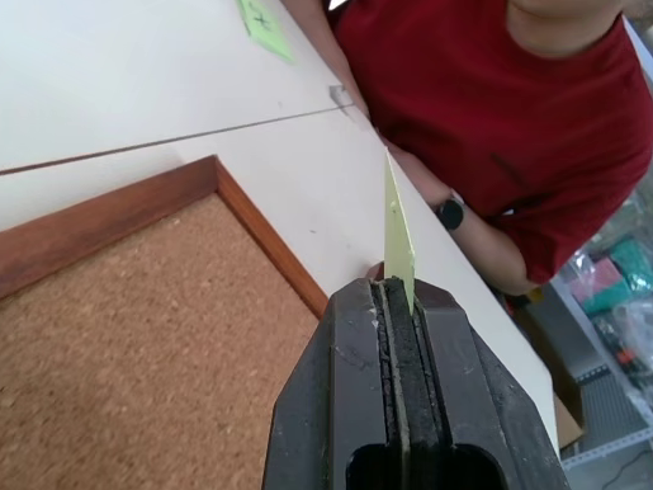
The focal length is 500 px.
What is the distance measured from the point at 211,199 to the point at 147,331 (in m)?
0.09

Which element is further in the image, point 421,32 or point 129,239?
point 421,32

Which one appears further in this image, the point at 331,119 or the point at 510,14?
the point at 510,14

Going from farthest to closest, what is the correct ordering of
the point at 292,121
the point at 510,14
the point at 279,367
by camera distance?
1. the point at 510,14
2. the point at 292,121
3. the point at 279,367

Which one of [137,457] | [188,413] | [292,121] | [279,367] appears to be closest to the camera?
[137,457]

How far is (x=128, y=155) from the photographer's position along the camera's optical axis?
0.759 feet

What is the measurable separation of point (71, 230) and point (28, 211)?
0.057ft

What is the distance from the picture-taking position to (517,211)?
754 mm

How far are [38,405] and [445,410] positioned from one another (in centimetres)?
12.0

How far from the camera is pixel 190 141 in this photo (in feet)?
0.91

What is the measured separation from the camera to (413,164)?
68.6 centimetres

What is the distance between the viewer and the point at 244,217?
254 millimetres

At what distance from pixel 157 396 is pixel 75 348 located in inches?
1.19

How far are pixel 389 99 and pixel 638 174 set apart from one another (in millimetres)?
368

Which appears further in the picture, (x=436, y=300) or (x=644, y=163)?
(x=644, y=163)

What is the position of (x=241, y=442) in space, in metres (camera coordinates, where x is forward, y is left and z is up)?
(0.178, 0.031, -0.071)

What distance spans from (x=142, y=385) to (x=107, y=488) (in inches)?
1.32

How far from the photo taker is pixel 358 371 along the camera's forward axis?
6.5cm

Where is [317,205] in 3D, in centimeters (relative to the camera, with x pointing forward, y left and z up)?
(36.3, 0.6, 2.9)

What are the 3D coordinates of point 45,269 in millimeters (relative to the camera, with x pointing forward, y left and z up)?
(156, 88, -8)

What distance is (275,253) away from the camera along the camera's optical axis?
259mm

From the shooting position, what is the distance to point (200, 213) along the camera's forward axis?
0.766ft

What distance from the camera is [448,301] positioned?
0.08 m
